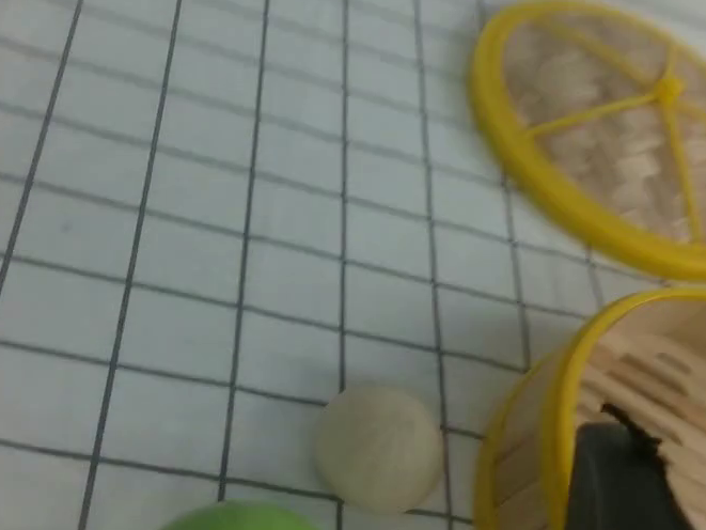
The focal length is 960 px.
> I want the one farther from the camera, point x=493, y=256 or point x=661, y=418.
Point x=493, y=256, I'd say.
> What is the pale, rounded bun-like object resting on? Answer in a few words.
On a white surface with dark grid lines
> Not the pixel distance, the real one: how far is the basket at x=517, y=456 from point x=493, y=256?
Estimated: 16.4 cm.
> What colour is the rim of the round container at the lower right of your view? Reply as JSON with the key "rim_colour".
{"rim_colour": "yellow"}
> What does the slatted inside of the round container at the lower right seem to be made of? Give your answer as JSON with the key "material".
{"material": "wood or bamboo"}
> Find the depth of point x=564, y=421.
Approximately 38.2 cm.
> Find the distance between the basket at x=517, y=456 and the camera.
Roughly 39.3 cm from the viewpoint.
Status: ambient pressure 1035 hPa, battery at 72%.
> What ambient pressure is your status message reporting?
The ambient pressure is reported as 1035 hPa.
